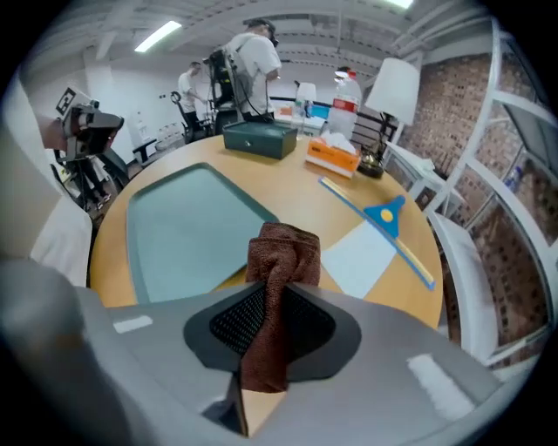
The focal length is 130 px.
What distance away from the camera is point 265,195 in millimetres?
287

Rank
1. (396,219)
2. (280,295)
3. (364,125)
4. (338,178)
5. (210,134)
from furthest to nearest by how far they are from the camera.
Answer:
(364,125)
(210,134)
(338,178)
(396,219)
(280,295)

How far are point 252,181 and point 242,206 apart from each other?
0.096 meters

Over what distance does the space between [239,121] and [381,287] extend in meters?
1.122

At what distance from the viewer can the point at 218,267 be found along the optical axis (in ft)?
0.570

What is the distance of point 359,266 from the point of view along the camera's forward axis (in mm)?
186

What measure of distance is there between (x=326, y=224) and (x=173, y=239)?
0.927 ft

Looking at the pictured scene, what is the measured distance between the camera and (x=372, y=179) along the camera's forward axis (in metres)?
0.391

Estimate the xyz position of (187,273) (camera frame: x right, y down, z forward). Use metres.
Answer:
(-0.132, 0.080, 0.161)

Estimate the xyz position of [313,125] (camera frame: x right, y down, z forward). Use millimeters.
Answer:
(310, -812, 970)

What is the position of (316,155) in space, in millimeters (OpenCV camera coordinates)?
(125, -203, 385)

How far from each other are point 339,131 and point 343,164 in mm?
210

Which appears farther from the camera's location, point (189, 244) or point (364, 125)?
point (364, 125)

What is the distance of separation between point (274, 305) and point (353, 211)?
261 millimetres

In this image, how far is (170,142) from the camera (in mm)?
2771

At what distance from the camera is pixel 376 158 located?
1.259 ft

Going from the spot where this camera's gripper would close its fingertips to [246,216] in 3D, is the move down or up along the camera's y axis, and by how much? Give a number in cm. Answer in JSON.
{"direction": "up", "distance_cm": 5.8}

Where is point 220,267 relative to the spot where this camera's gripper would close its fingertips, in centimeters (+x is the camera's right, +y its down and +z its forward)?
(-7.6, 1.8, 6.7)

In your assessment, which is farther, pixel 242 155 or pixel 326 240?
pixel 242 155

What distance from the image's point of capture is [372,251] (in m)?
0.205

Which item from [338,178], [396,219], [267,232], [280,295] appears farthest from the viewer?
[338,178]

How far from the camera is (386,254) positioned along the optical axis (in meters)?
0.200

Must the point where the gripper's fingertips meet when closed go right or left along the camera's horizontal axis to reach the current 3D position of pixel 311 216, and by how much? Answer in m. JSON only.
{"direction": "right", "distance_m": 0.074}

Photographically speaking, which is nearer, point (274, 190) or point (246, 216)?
point (246, 216)

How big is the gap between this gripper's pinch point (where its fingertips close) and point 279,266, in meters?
0.015

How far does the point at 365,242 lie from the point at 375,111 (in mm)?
4515

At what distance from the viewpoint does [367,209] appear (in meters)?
0.266
